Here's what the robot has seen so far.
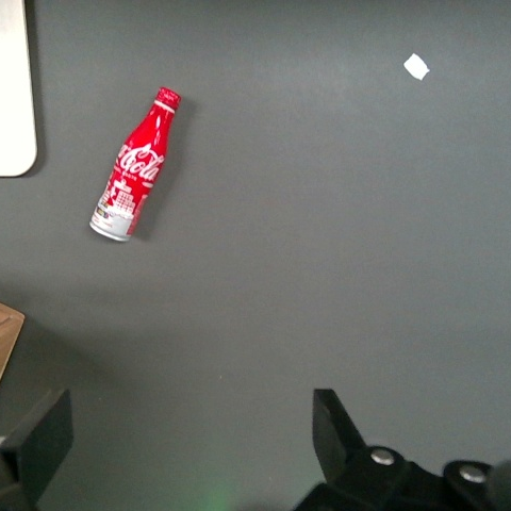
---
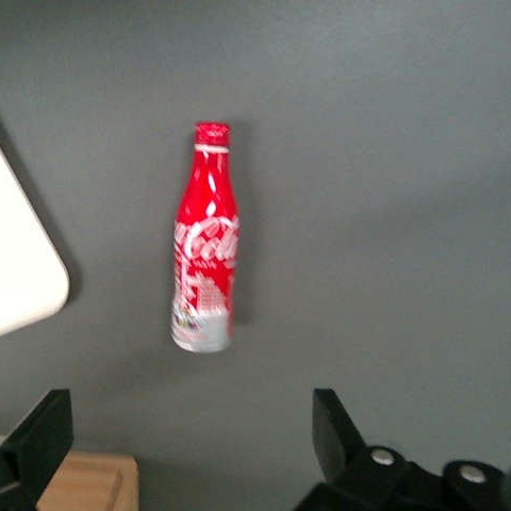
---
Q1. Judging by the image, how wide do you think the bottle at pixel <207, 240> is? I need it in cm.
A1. 5.2

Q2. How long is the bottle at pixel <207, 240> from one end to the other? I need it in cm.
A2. 18.7

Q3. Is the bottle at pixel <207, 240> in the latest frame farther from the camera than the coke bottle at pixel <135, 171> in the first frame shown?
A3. no

